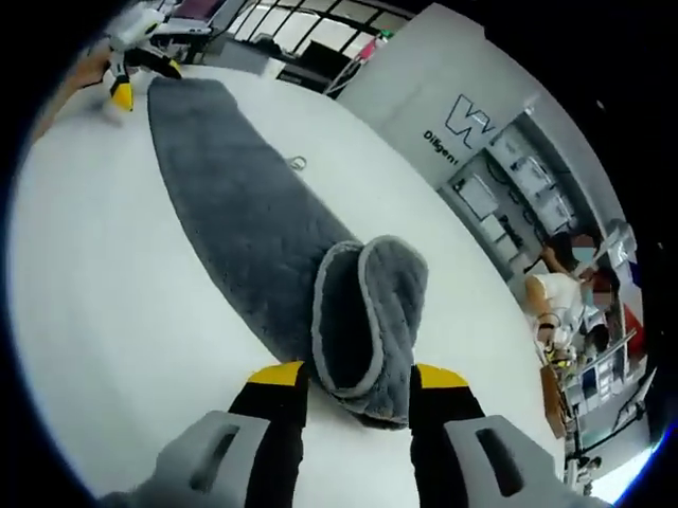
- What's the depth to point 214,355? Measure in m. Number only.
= 0.113
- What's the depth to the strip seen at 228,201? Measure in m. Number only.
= 0.183
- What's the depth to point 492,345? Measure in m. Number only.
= 0.379
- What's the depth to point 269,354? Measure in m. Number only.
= 0.137
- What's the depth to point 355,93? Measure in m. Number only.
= 2.169
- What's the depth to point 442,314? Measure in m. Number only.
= 0.313
